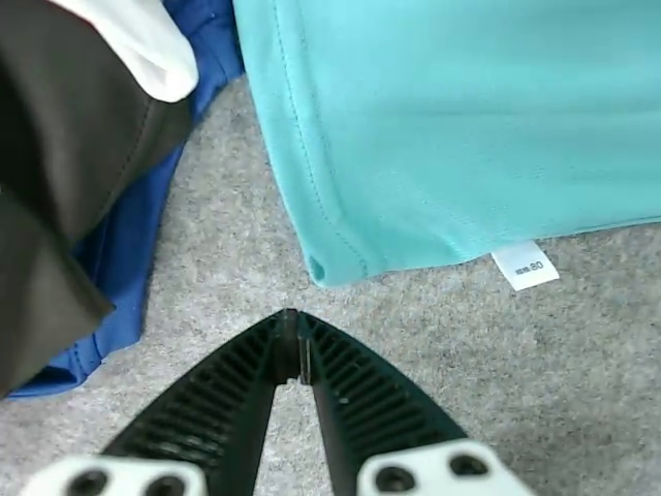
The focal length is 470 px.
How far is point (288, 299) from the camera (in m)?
0.178
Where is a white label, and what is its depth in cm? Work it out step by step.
Position in the image: (526, 267)
Edges: (502, 273), (548, 257)
Size in pixels = sqrt((548 - 502)^2 + (273 - 257)^2) = 49 px
True size ≈ 1.7 cm
Distance from the camera = focal length * true size / size in pixels = 470 * 1.7 / 49 = 16.3 cm
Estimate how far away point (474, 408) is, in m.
0.194
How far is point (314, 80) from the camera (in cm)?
15.1
